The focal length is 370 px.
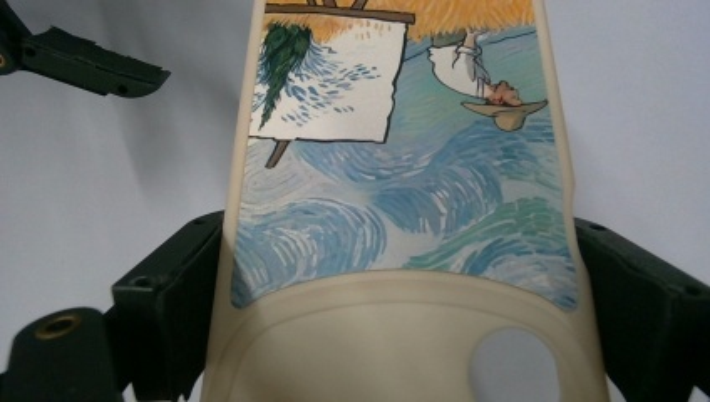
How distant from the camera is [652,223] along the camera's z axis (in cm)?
15.8

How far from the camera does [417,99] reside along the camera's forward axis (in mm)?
76

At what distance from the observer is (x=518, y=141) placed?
72 mm

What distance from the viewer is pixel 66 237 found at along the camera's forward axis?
17.2 centimetres

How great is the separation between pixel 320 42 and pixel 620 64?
0.177 metres

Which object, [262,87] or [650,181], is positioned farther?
[650,181]

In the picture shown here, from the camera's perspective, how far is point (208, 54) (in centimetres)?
19.9

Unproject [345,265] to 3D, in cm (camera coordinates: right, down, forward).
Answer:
(-0.2, 1.2, 6.8)

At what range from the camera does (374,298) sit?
0.221ft

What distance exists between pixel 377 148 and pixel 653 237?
0.152 meters

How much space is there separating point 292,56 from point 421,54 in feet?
0.092

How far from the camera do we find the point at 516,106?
0.074 metres

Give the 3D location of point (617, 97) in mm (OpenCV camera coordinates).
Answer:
(129, -50, 177)

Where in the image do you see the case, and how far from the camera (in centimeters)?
[402, 208], 7.0 centimeters

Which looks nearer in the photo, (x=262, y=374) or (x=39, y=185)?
(x=262, y=374)

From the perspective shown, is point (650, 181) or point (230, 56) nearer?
point (650, 181)

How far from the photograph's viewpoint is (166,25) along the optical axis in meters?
0.207
